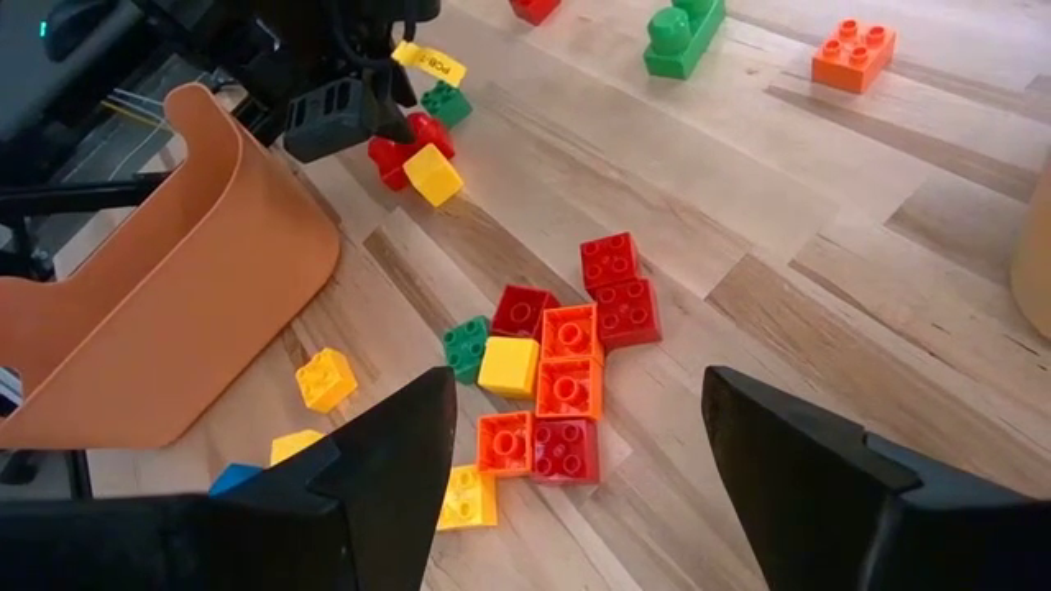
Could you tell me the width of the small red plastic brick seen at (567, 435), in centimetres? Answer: 3.3 centimetres, roughly.
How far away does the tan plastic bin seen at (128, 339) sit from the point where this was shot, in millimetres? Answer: The tan plastic bin seen at (128, 339) sits about 342 millimetres away.
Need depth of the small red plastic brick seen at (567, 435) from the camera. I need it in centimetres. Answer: About 28.3 centimetres.
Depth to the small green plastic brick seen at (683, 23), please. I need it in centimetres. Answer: Maybe 35.2 centimetres.
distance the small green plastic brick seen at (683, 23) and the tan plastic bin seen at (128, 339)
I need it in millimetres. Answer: That's roughly 418 millimetres.
